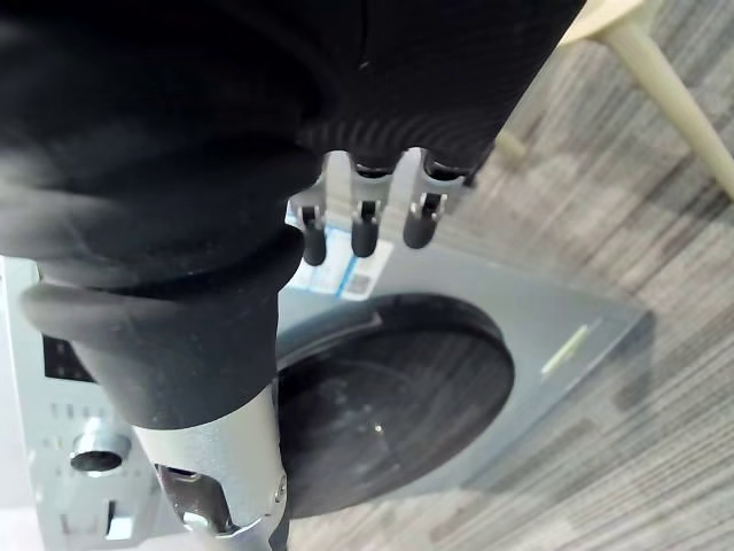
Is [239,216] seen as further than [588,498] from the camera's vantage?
No

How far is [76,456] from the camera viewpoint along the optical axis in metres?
0.331

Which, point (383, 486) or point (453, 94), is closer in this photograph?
point (453, 94)

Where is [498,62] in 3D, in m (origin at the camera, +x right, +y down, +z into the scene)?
(0.026, -0.042, 0.064)

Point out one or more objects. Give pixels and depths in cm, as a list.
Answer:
- dark ribbed cover (172, 126): 4.3 cm

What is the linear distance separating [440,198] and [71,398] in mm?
362

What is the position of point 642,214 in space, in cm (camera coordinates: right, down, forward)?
(48.6, -12.7, 58.7)

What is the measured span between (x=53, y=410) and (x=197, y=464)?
32.2 centimetres

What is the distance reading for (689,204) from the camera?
0.534m

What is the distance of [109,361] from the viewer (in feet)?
0.212

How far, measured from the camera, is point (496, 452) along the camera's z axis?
2.563 ft

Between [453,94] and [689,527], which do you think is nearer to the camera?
[453,94]

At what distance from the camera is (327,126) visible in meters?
0.070

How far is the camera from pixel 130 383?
0.227 feet

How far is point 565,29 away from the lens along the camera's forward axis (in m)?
0.063

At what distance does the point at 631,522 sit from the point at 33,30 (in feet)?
2.712

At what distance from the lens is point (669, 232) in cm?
55.6
